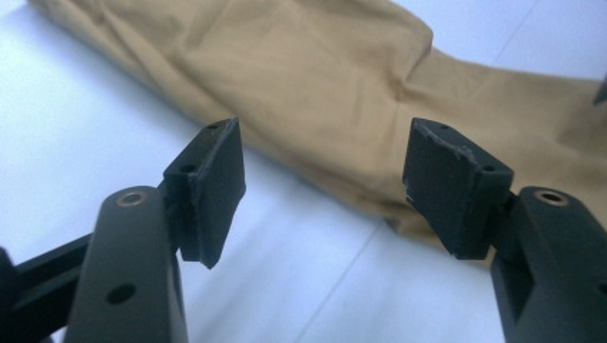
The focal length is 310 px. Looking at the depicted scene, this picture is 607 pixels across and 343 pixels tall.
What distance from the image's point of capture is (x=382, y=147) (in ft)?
0.59

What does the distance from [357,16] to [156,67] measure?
0.461 feet

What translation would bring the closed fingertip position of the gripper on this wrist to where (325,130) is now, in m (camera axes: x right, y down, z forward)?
(0.008, -0.019, 0.069)

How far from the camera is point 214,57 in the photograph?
184mm

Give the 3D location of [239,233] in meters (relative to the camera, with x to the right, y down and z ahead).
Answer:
(-0.031, 0.030, 0.152)

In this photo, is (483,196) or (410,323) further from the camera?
(410,323)

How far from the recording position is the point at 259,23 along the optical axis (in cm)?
20.5

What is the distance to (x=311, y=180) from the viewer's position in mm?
172

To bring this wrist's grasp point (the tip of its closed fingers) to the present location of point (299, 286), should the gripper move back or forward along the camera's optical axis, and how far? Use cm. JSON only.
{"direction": "forward", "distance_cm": 3.8}

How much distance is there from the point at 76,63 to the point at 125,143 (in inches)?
2.48

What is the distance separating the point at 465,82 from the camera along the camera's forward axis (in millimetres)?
217

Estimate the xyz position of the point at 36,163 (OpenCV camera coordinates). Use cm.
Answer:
(-12.8, -0.4, 14.8)

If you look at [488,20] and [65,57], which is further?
[488,20]

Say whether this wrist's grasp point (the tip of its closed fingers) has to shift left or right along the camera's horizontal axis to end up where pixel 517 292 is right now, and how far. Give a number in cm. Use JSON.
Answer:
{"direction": "right", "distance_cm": 4.4}

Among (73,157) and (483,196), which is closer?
(483,196)

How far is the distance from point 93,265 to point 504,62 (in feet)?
1.01

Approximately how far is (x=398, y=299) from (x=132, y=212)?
0.13m

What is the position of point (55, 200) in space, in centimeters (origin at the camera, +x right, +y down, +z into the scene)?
(-11.4, 1.3, 14.1)

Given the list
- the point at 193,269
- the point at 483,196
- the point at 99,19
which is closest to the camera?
the point at 483,196

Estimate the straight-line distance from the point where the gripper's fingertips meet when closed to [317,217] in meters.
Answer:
0.06

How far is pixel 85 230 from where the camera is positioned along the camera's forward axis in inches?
5.43

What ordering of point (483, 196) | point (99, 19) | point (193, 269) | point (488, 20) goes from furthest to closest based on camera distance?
point (488, 20), point (99, 19), point (193, 269), point (483, 196)

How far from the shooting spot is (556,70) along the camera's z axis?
0.27 m

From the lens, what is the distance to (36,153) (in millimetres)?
150

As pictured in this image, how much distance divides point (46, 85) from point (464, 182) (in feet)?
0.68

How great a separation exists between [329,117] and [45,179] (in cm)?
14.6

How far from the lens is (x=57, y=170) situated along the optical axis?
0.15 metres
